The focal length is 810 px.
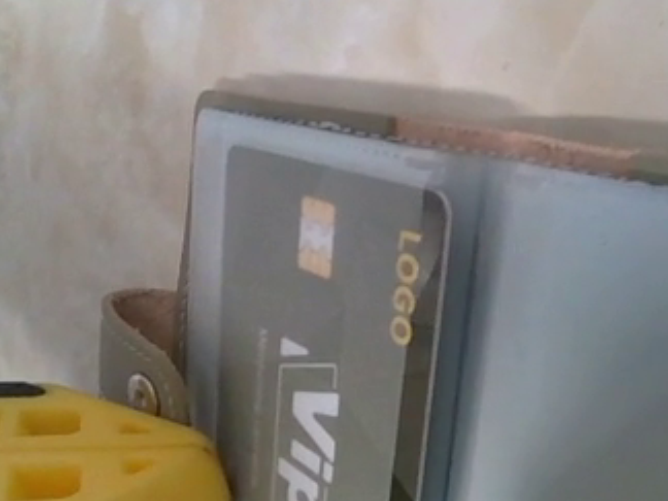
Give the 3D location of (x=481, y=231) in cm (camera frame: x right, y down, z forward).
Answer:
(1.9, -0.2, 10.1)

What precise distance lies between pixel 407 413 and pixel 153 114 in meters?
0.107

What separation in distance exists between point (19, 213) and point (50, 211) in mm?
26

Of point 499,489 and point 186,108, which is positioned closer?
point 499,489

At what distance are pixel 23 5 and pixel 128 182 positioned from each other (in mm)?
86

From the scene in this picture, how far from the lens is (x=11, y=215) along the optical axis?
0.268 metres

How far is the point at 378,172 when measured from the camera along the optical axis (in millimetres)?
111

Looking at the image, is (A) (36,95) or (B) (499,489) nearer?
(B) (499,489)

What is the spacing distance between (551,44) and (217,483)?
0.296ft

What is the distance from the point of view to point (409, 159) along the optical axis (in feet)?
0.350

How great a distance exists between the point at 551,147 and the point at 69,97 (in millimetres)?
160

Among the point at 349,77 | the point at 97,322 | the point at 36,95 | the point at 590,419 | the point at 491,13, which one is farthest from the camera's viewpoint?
the point at 36,95

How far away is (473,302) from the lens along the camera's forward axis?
0.102 metres

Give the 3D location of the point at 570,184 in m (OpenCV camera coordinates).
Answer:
(0.027, -0.008, 0.091)

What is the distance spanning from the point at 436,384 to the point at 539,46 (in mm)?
45

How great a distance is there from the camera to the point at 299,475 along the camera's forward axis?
0.128 meters

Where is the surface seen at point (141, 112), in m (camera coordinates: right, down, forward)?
(-0.043, -0.031, 0.193)

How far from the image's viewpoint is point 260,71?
153 millimetres

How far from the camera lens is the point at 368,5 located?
129mm

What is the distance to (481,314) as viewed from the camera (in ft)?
0.331

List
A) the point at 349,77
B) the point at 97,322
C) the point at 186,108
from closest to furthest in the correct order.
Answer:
the point at 349,77, the point at 186,108, the point at 97,322

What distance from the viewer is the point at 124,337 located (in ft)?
0.521

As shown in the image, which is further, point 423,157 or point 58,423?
point 58,423
